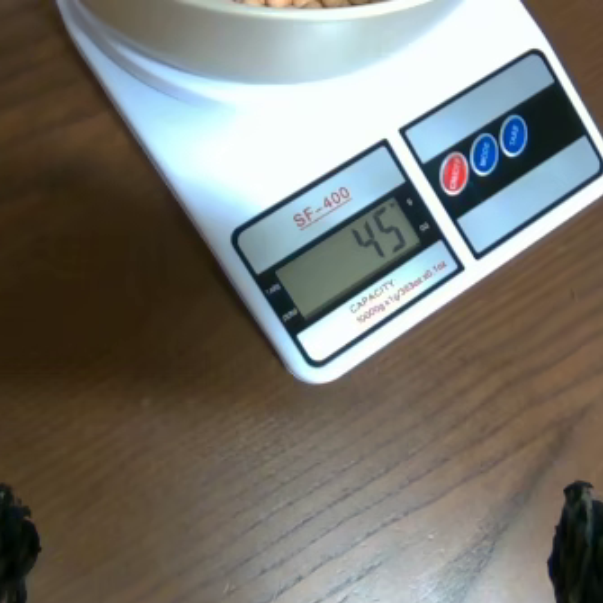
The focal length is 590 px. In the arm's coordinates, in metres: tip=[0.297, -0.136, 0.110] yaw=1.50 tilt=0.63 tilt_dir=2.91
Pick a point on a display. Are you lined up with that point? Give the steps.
Display: at (359, 251)
Spot straight below the gripper: (255, 472)
Error right in the image ~ 0.034 m
Error up in the image ~ 0.078 m
Image right, in the arm's axes = (cos(yaw), sin(yaw)) = (cos(1.50), sin(1.50)) = (0.071, 0.997)
Image up, in the arm's axes = (-sin(yaw), cos(yaw)) = (-0.997, 0.071)
Move = error right * image right + error up * image up = 0.034 * (0.071, 0.997) + 0.078 * (-0.997, 0.071) = (-0.075, 0.039) m
New position = tip + move = (0.297, -0.136) + (-0.075, 0.039) = (0.222, -0.097) m
Distance to move = sqrt((-0.075)**2 + 0.039**2) = 0.085 m
Lined up (within 0.02 m)? 0.085 >= 0.02, so no
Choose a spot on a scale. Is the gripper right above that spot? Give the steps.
Scale: at (368, 182)
Spot straight below the gripper: (255, 472)
Error right in the image ~ 0.037 m
Error up in the image ~ 0.102 m
Image right, in the arm's axes = (cos(yaw), sin(yaw)) = (cos(1.50), sin(1.50)) = (0.071, 0.997)
Image up, in the arm's axes = (-sin(yaw), cos(yaw)) = (-0.997, 0.071)
Move = error right * image right + error up * image up = 0.037 * (0.071, 0.997) + 0.102 * (-0.997, 0.071) = (-0.099, 0.044) m
New position = tip + move = (0.297, -0.136) + (-0.099, 0.044) = (0.198, -0.092) m
Distance to move = sqrt((-0.099)**2 + 0.044**2) = 0.108 m
Lined up (within 0.02 m)? 0.108 >= 0.02, so no
